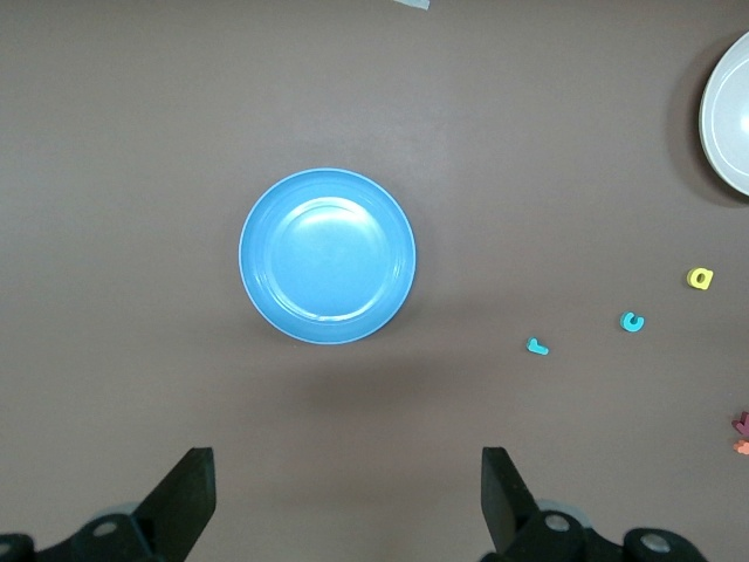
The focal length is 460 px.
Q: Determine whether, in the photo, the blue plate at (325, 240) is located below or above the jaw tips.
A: above
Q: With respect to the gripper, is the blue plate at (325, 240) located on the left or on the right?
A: left
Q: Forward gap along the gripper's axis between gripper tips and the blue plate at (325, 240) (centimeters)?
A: 37
